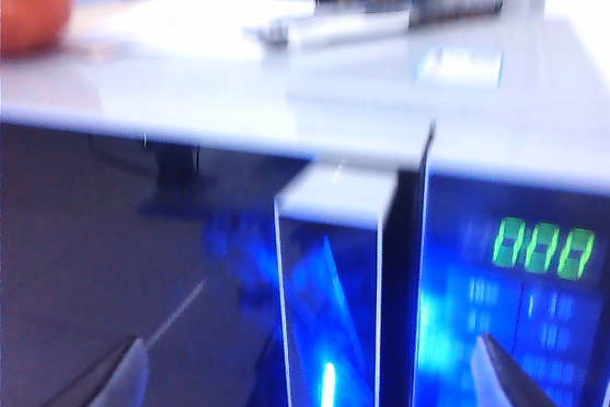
<question>Tell me the along-axis distance from the gripper's tips to the green display at 511,229.
Options: 13.6 centimetres | 23.8 centimetres | 7.7 centimetres | 4.4 centimetres</question>
<answer>7.7 centimetres</answer>
<question>Could you tell me how far to the left or right the green display at 511,229 is from the fingers?
Options: left: 6.3 centimetres | right: 6.3 centimetres</question>
<answer>right: 6.3 centimetres</answer>
